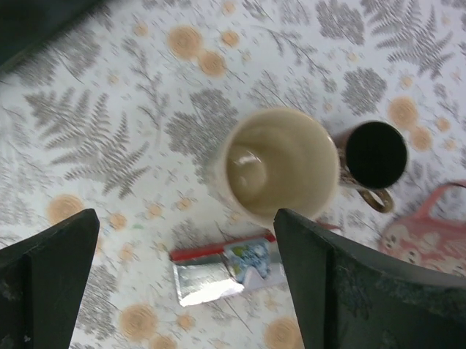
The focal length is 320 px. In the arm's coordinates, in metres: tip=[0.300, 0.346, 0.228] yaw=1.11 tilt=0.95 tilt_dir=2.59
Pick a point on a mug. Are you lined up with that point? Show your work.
Mug: at (373, 153)
Where the gripper would land, going straight down: (166, 206)
Gap right in the image: about 0.217 m
Gap up in the image: about 0.056 m
Image right, in the arm's axes = (cos(yaw), sin(yaw)) = (cos(1.11), sin(1.11)) = (0.445, 0.896)
Image up, in the arm's axes = (-sin(yaw), cos(yaw)) = (-0.896, 0.445)
Move = gap right * image right + gap up * image up = 0.217 * (0.445, 0.896) + 0.056 * (-0.896, 0.445) = (0.046, 0.219) m
Target = tip + move = (0.300, 0.346) + (0.046, 0.219) = (0.346, 0.565) m
Distance to move = sqrt(0.046^2 + 0.219^2) = 0.224 m
Lined up (within 0.02 m)? 0.224 >= 0.02, so no
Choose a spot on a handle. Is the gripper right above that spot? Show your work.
Handle: at (420, 214)
Where the gripper would land, going straight down: (166, 206)
Gap right in the image: about 0.288 m
Gap up in the image: about -0.010 m
Image right, in the arm's axes = (cos(yaw), sin(yaw)) = (cos(1.11), sin(1.11)) = (0.445, 0.896)
Image up, in the arm's axes = (-sin(yaw), cos(yaw)) = (-0.896, 0.445)
Move = gap right * image right + gap up * image up = 0.288 * (0.445, 0.896) + (-0.010) * (-0.896, 0.445) = (0.137, 0.254) m
Target = tip + move = (0.300, 0.346) + (0.137, 0.254) = (0.437, 0.600) m
Distance to move = sqrt(0.137^2 + 0.254^2) = 0.289 m
Lined up (within 0.02 m)? 0.289 >= 0.02, so no
